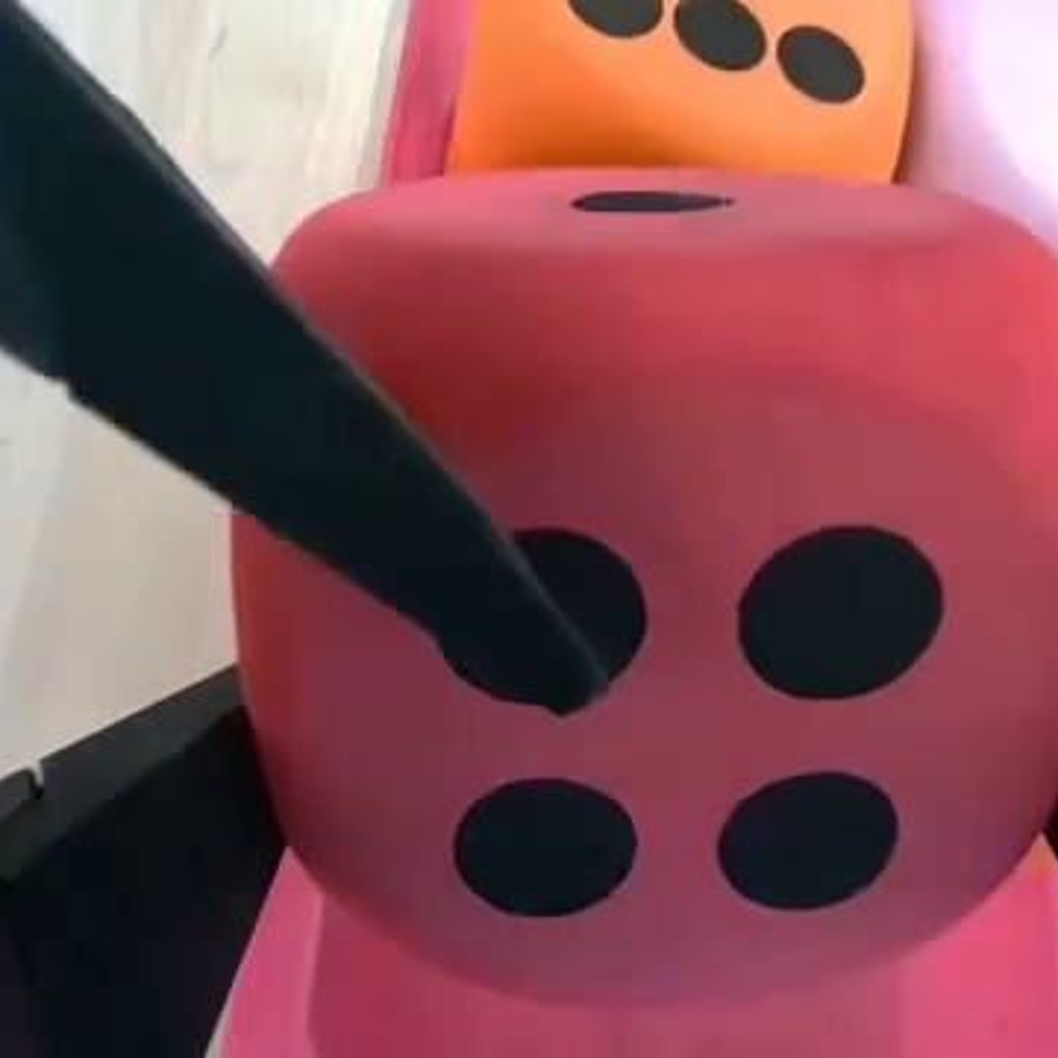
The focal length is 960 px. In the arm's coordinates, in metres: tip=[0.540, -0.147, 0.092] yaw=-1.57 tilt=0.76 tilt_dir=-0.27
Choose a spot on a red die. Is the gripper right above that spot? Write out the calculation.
Red die: pixel (659, 559)
Where the gripper would land: (668, 690)
Offset right in the picture: about -0.014 m
Offset up in the picture: about 0.002 m
Picture right, in the arm's axes = (cos(yaw), sin(yaw)) = (cos(-1.57), sin(-1.57)) = (0.001, -1.000)
Picture up, in the arm's axes = (-sin(yaw), cos(yaw)) = (1.000, 0.001)
Move = offset right * picture right + offset up * picture up = -0.014 * (0.001, -1.000) + 0.002 * (1.000, 0.001) = (0.002, 0.014) m
Goal = tip + move = (0.540, -0.147) + (0.002, 0.014) = (0.542, -0.133) m
Distance to move = sqrt(0.002^2 + 0.014^2) = 0.014 m
Lined up (within 0.02 m)? 0.014 < 0.02, so yes
